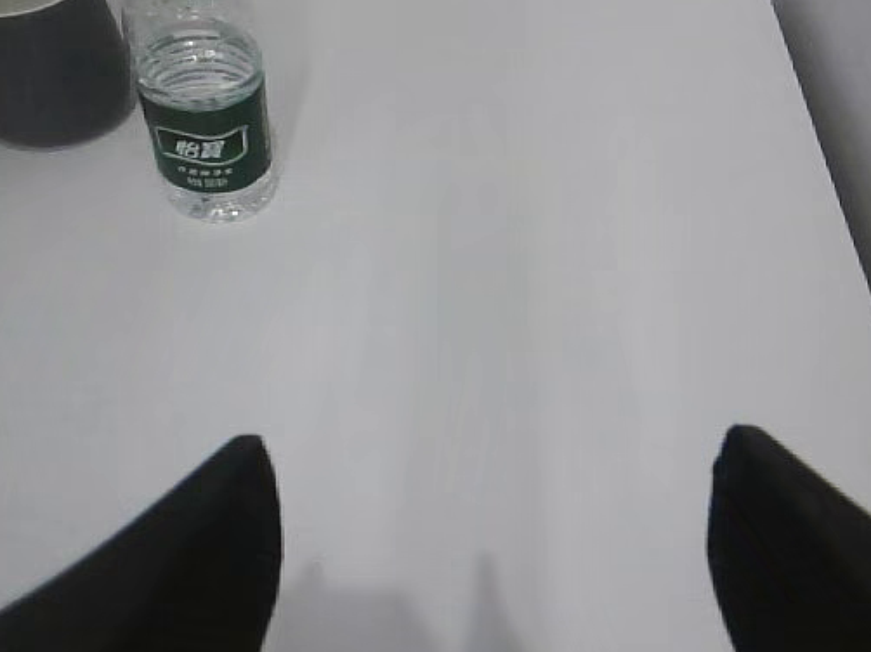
Operator: If the end effector travels 700 mm straight along where it's pointed, does it stop short of the bottle?
Robot: no
Operator: How much up or down, in tool terms, separates the jaws' aim from the bottle in millimetres? Count up as positive.
Robot: 31
Operator: Tell me the sideways distance I'd have to cover to line up with the bottle. Give it in millimetres. Positive means left.
Robot: 121
